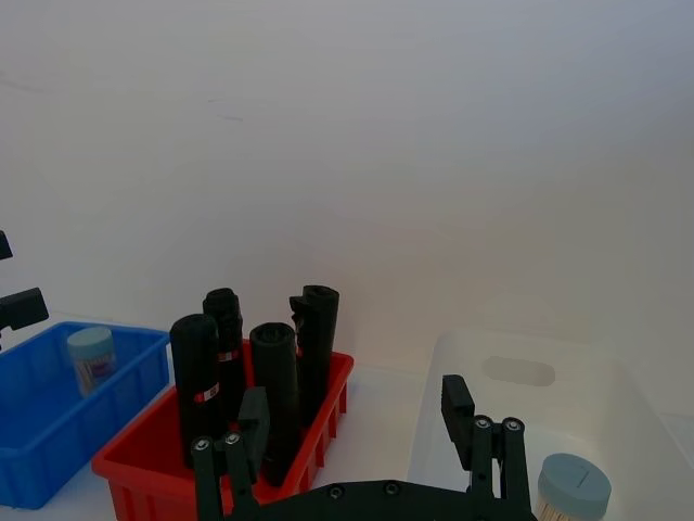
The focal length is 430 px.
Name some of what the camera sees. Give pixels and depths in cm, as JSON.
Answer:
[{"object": "white box", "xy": [521, 375], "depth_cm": 50.6}, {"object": "blue box", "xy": [43, 446], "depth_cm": 39.8}]

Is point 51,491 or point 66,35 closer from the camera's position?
point 51,491

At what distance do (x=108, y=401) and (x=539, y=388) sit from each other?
1.629ft

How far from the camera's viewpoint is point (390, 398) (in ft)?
1.888

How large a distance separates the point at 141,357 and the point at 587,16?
63.4 cm

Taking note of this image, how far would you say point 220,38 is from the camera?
558 mm

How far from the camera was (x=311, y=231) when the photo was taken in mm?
611

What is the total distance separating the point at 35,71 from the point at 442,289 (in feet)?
2.303

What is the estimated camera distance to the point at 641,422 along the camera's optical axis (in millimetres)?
392

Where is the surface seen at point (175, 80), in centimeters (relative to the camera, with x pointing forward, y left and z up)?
(59.7, 23.9, 25.4)

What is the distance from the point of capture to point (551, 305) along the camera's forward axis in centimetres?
54.5

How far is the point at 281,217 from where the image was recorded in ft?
2.028

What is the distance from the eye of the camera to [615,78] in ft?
1.467

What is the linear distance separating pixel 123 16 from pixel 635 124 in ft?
2.178

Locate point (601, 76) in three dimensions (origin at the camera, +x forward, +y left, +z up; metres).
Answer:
(0.450, -0.273, 0.196)

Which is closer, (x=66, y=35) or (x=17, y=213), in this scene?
(x=66, y=35)

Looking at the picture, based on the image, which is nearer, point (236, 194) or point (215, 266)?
point (236, 194)

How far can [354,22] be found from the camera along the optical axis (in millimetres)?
505
